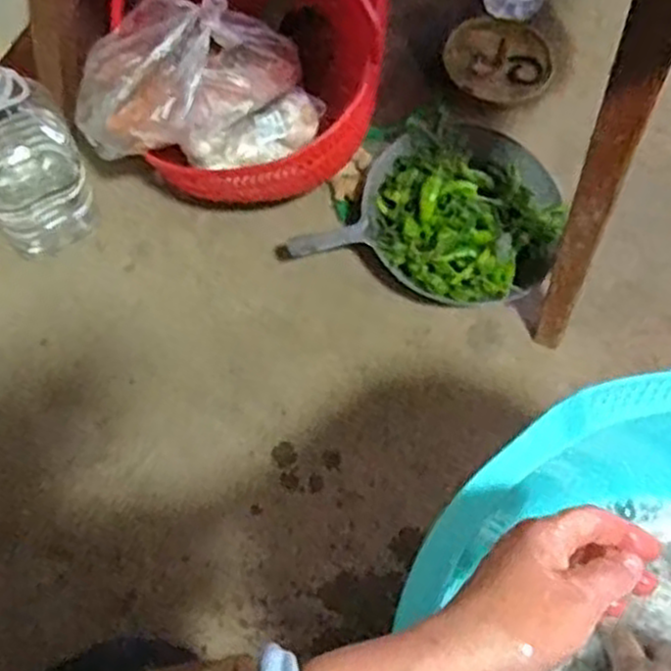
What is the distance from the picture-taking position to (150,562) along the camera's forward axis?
0.810 m

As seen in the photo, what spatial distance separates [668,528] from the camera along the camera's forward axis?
55.6 centimetres

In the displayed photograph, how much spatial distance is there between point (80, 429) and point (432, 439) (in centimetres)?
40.4

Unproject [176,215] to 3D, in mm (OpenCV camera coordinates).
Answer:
(-197, -142, 974)

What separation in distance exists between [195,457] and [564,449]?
497 millimetres

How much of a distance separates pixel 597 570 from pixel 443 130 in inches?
27.48

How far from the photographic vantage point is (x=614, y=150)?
0.700m

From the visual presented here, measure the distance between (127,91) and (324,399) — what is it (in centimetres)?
38.8

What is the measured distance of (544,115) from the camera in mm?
1087

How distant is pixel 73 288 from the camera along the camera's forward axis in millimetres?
943

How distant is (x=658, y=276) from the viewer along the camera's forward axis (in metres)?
0.998

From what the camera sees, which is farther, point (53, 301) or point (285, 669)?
point (53, 301)

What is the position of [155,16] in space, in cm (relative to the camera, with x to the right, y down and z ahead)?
(-19.1, -33.0, 86.0)

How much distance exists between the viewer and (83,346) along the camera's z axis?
92.0cm

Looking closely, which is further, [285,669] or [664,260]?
[664,260]

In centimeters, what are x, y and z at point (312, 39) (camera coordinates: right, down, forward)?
(-3.2, -38.0, 107.7)

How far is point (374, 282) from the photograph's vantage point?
945 mm

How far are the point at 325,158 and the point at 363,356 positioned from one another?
0.224 m

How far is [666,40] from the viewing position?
0.633 metres

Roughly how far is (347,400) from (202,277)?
23.6 centimetres
